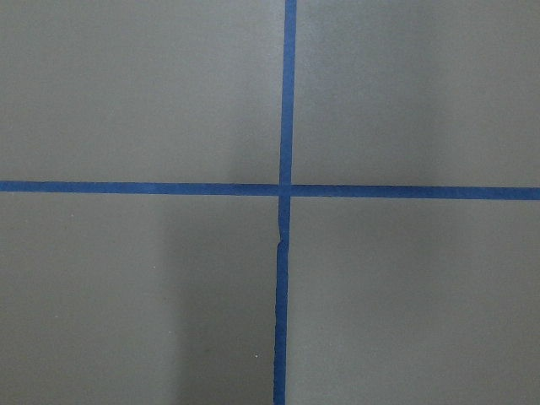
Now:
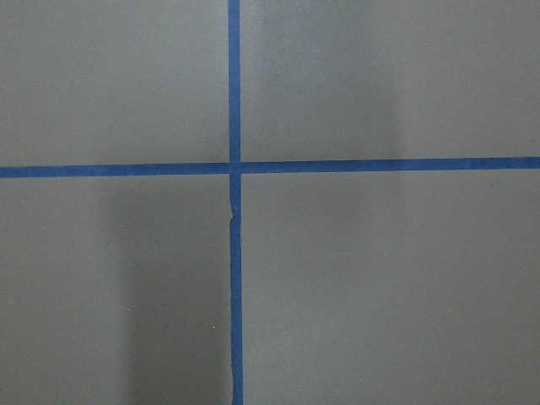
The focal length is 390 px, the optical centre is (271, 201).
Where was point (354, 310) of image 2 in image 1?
[408, 347]
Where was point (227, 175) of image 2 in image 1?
[276, 198]
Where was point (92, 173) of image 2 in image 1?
[141, 190]
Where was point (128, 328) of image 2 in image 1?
[169, 350]
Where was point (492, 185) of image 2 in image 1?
out of view
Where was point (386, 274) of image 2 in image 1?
[444, 311]
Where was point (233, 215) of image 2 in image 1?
[281, 239]
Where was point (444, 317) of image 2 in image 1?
[508, 362]
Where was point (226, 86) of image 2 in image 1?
[279, 106]
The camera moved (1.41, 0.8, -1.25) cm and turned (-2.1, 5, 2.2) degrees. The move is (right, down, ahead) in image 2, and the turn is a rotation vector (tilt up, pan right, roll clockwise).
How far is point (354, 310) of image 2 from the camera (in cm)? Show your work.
Same point in image 1: (408, 347)
Lens distortion: small
Without the rotation = (408, 347) rotated by (2.1, -5, -2.2) degrees = (374, 323)
Shift in x = 374 - 354 = 20 px
Pixels from centre = 374 - 271 = 103 px
Depth = (focal length * move right - pixels from centre * move ahead) / shift = (390 * 1.41 - 103 * (-1.25)) / 20 = (549.9 - (-128.75)) / 20 = 678.65 / 20 = 33.9 cm
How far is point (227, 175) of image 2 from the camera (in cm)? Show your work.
Same point in image 1: (276, 198)
Lens distortion: small
Without the rotation = (276, 198) rotated by (2.1, -5, -2.2) degrees = (242, 184)
Shift in x = 242 - 227 = 15 px
Pixels from centre = 242 - 271 = -29 px
Depth = (focal length * move right - pixels from centre * move ahead) / shift = (390 * 1.41 - (-29) * (-1.25)) / 15 = (549.9 - 36.25) / 15 = 513.65 / 15 = 34.2 cm
